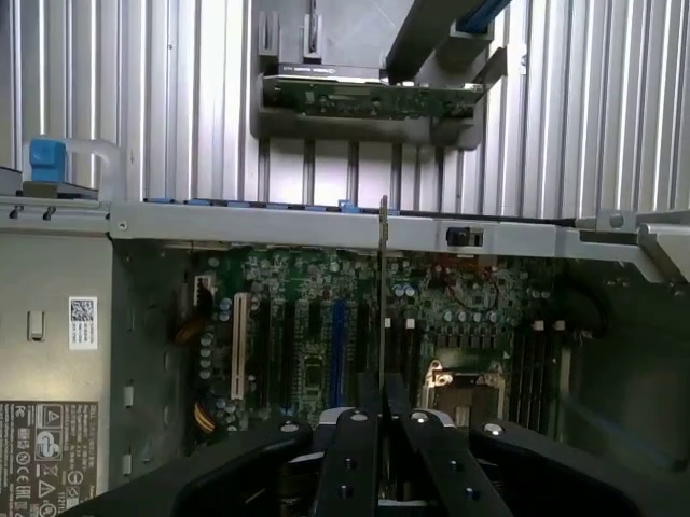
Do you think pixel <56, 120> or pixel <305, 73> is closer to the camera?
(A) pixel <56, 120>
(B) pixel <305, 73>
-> (B)
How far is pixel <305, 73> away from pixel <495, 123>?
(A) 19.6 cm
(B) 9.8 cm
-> (A)
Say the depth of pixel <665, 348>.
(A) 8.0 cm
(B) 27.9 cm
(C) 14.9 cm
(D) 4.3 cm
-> (B)
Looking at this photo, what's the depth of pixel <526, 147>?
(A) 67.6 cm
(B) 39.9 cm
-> (B)
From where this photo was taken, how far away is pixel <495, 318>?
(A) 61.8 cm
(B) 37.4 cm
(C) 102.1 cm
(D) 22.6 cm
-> (B)
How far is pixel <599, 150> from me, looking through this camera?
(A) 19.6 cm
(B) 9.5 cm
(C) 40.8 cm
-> (C)
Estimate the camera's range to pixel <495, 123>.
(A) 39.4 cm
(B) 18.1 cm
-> (A)
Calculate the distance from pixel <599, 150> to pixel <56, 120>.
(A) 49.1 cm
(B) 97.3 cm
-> (A)
